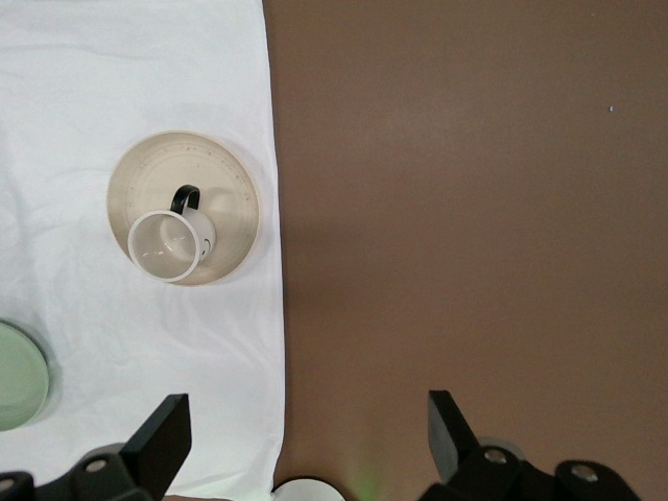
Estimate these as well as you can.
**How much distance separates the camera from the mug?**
0.619 m

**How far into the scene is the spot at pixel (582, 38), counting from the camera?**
0.549 m

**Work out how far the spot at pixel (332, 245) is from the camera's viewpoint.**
0.617 m

